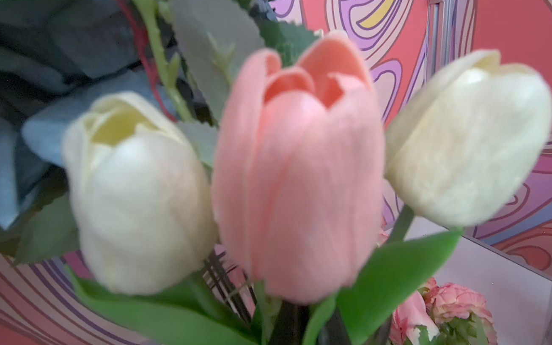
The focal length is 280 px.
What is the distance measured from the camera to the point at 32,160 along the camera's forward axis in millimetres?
96

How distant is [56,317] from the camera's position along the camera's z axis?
0.378 metres

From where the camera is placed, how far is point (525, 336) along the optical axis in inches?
12.95

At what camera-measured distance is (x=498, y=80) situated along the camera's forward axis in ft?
0.198

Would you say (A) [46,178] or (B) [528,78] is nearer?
(B) [528,78]

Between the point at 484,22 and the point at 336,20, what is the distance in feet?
0.885

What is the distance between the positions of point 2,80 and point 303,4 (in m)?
0.397

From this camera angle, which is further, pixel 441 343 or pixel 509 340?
pixel 509 340

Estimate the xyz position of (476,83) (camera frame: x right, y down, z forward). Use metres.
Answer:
(0.049, -0.021, 0.063)

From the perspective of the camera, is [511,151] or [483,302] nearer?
[511,151]

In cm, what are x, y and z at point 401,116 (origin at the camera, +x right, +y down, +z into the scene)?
(3.8, -1.6, 8.0)

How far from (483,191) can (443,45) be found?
1.863 ft

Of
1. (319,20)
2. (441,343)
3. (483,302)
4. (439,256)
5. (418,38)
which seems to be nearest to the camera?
(439,256)

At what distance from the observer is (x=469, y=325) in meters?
0.287

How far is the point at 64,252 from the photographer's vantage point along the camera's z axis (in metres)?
0.115

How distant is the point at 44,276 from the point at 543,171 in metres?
0.706

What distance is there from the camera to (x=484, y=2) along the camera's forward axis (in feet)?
1.417

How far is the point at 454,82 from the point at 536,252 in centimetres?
59.6

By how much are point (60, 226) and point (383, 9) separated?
52.7 cm

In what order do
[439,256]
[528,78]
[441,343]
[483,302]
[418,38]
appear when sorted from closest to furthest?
[528,78], [439,256], [441,343], [483,302], [418,38]

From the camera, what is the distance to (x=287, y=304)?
3.34 inches

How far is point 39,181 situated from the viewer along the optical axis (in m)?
0.102

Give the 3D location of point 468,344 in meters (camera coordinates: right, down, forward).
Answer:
(0.185, 0.152, 0.270)
